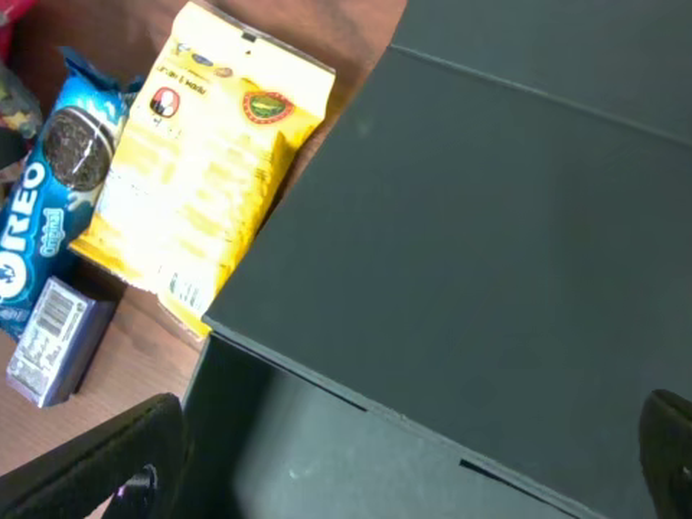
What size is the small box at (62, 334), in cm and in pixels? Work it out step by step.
Physical size ≈ 8.3 cm
Opposite edges: (32, 401), (88, 278)
Apparent size = sqrt((88 - 32)^2 + (401 - 278)^2) = 135 px
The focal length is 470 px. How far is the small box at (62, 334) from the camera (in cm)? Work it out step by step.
Depth = focal length * physical size / apparent size = 470 * 8.3 / 135 = 28.9 cm
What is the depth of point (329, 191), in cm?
22.3
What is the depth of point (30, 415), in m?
0.318
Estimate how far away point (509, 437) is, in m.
0.172
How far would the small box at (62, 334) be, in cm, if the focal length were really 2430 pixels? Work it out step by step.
Depth = focal length * physical size / apparent size = 2430 * 8.3 / 135 = 149.4 cm
